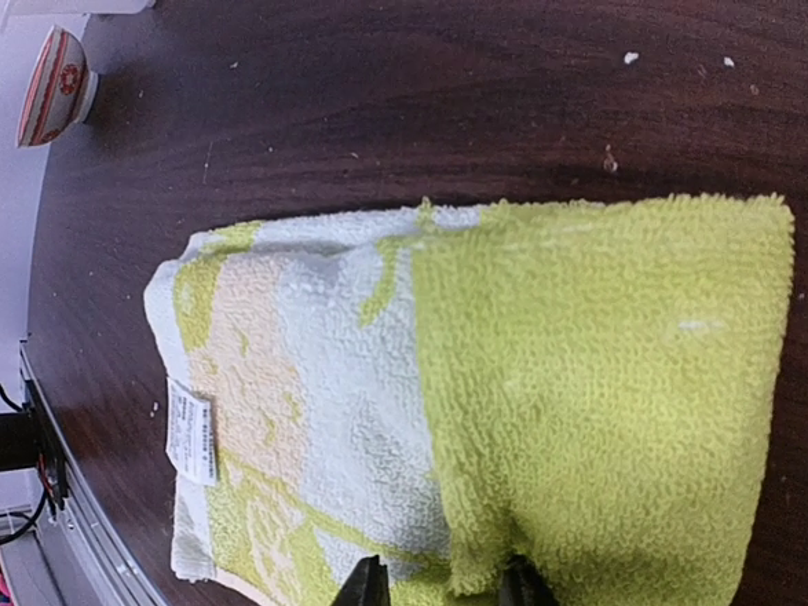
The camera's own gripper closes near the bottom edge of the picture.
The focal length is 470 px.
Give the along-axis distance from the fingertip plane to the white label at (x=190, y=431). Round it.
~5 cm

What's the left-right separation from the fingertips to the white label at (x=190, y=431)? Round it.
left 8 cm

